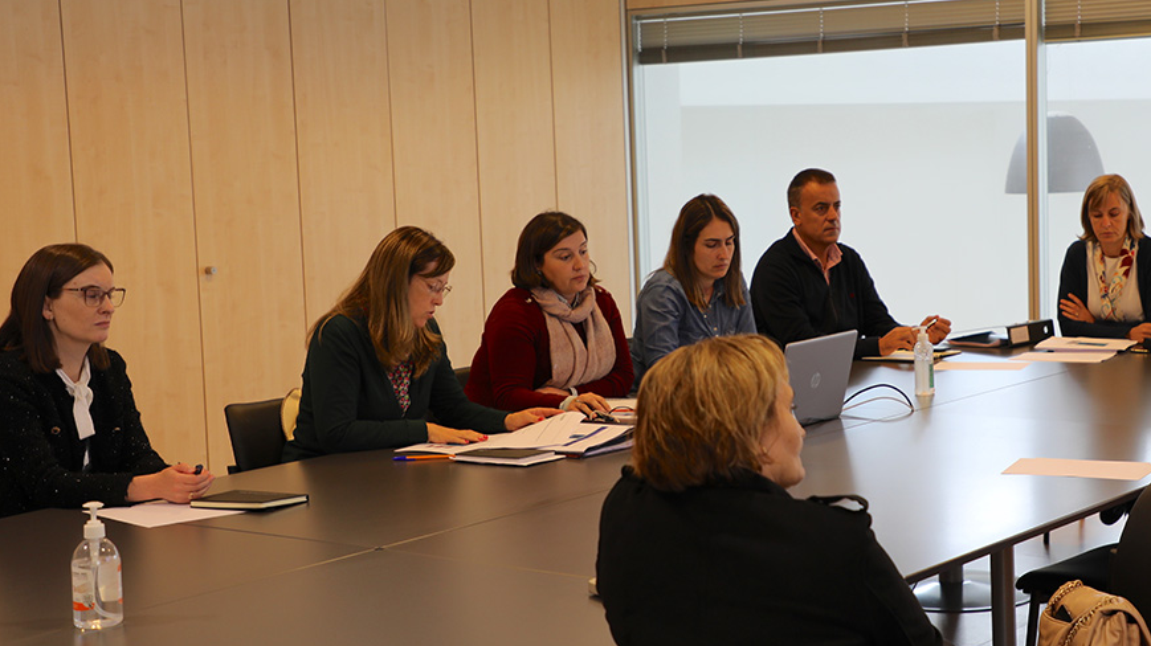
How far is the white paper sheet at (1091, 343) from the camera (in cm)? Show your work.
Opposite edges: (1036, 343), (1135, 344)
Actual size ≈ 38.4 cm
Apparent size = sqrt((1135 - 1036)^2 + (344 - 343)^2) = 99 px
Focal length ≈ 1440 px
Depth = focal length * actual size / apparent size = 1440 * 38.4 / 99 = 558.5 cm
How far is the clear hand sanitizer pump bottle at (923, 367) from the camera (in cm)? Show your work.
Opposite edges: (923, 326), (924, 401)
Actual size ≈ 23.8 cm
Apparent size = sqrt((924 - 923)^2 + (401 - 326)^2) = 75 px
Depth = focal length * actual size / apparent size = 1440 * 23.8 / 75 = 457.0 cm
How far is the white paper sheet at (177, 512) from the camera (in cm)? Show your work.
Opposite edges: (98, 515), (239, 511)
Actual size ≈ 31.3 cm
Apparent size = sqrt((239 - 98)^2 + (515 - 511)^2) = 141 px
Depth = focal length * actual size / apparent size = 1440 * 31.3 / 141 = 319.7 cm
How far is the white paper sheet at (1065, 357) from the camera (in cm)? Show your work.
Opposite edges: (1013, 356), (1115, 356)
Actual size ≈ 37.6 cm
Apparent size = 1115 - 1013 = 102 px
Depth = focal length * actual size / apparent size = 1440 * 37.6 / 102 = 530.8 cm
